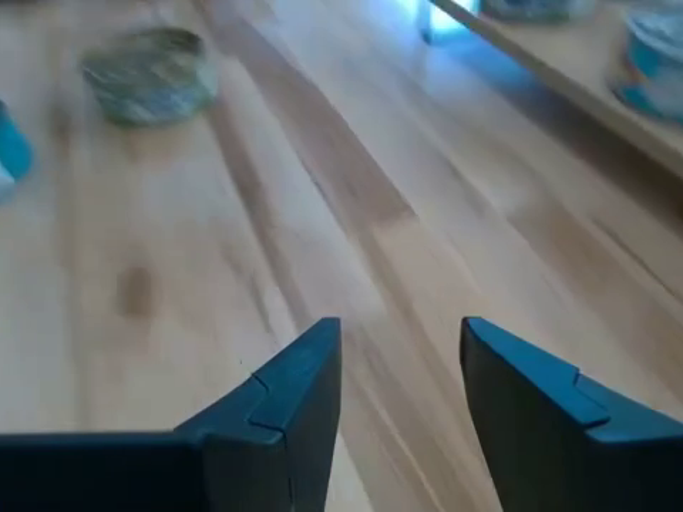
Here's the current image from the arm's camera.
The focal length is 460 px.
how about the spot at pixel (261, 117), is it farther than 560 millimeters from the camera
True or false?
False.
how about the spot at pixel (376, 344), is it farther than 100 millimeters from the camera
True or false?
True.
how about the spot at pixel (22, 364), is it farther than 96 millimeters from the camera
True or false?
True.
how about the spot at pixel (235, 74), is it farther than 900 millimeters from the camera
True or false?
False.
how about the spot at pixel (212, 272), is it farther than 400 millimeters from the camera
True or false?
False.
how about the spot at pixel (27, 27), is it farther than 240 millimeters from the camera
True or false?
True.
